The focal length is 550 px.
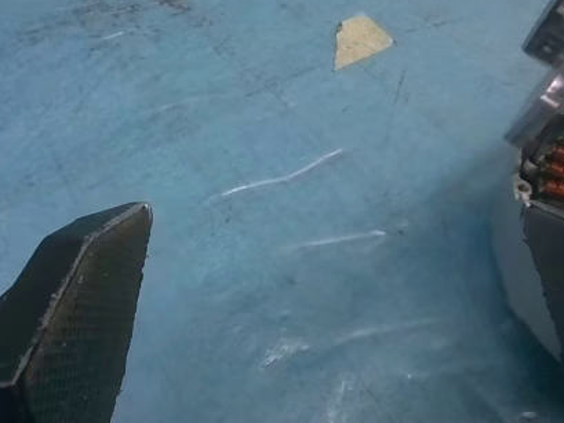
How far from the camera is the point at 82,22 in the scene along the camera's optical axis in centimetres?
22.3

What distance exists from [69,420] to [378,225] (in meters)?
0.103

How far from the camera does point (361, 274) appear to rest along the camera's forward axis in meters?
0.146

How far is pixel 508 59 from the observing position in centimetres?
19.7

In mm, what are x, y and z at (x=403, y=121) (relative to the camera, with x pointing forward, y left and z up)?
(181, -41, 30)

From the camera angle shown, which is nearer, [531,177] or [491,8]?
[531,177]

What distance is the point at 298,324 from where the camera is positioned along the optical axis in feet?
0.447

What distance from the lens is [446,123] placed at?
18.0cm

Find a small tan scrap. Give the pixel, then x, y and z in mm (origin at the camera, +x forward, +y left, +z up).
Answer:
[359, 42], at (209, -31, 67)

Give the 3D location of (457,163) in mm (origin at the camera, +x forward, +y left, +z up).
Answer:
(169, -55, 15)

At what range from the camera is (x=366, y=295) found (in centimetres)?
14.2

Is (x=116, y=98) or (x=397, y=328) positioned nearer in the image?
(x=397, y=328)

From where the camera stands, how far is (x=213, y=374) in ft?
0.422

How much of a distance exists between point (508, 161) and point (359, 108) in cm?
5.1

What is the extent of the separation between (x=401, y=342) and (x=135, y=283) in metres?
0.068

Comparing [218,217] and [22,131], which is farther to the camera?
[22,131]

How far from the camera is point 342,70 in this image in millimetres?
199

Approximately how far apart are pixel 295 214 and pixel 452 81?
3.22 inches
